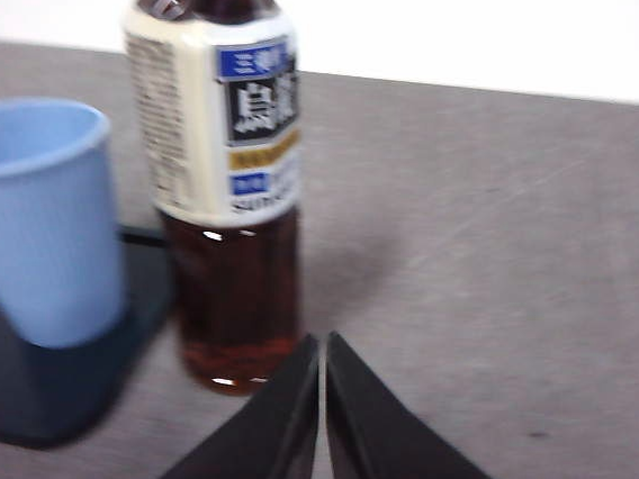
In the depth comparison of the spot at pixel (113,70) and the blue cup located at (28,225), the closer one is the blue cup located at (28,225).
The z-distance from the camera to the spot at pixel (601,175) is 18.0 inches.
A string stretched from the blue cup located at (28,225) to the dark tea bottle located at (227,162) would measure 3.7 inches.
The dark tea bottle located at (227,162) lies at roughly 7.6 inches from the camera.
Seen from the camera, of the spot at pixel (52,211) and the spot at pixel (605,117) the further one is the spot at pixel (605,117).
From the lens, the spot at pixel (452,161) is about 18.6 inches away.
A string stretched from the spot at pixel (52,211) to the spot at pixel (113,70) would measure 19.8 inches.
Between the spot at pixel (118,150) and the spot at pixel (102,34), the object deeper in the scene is the spot at pixel (102,34).
